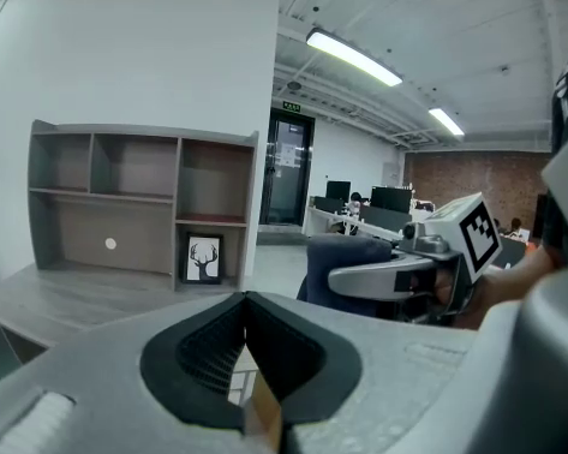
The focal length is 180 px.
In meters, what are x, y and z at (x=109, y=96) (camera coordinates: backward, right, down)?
(-0.397, -0.669, -0.506)

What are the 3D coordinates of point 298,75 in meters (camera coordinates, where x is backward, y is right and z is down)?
(-2.068, 0.290, -2.114)

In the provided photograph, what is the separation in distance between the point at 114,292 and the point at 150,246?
23.0 centimetres

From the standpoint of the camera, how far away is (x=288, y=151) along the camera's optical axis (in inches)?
140.19

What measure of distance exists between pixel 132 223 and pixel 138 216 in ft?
0.138

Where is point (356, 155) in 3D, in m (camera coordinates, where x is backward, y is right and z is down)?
(-4.193, 1.808, -1.693)

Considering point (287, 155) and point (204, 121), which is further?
point (287, 155)

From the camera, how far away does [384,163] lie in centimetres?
461.8

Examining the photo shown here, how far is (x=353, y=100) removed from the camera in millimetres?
2802

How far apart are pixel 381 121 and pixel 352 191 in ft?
5.817

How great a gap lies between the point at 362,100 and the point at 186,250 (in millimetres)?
3675

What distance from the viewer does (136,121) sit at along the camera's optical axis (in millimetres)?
479

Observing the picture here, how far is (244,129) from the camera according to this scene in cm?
66.8

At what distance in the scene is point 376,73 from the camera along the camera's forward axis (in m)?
1.529

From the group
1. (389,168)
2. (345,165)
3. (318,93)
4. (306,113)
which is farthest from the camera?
(389,168)

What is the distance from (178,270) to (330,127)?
4.241 meters

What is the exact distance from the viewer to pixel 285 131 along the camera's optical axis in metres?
3.410

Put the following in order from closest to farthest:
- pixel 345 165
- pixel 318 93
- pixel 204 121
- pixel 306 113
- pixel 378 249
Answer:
pixel 378 249 < pixel 204 121 < pixel 318 93 < pixel 306 113 < pixel 345 165

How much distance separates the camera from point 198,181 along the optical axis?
2.101 ft

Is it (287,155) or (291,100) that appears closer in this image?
(291,100)

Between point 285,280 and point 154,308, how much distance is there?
197.6cm

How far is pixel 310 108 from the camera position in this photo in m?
3.206

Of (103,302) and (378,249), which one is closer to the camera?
(378,249)
